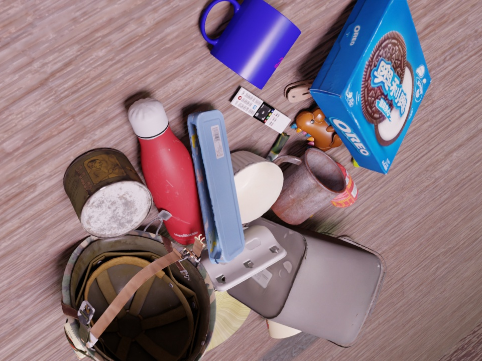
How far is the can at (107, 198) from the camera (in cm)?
58.0
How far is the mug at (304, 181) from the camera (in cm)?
76.0
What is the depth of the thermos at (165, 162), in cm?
62.0
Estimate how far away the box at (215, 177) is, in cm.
62.7
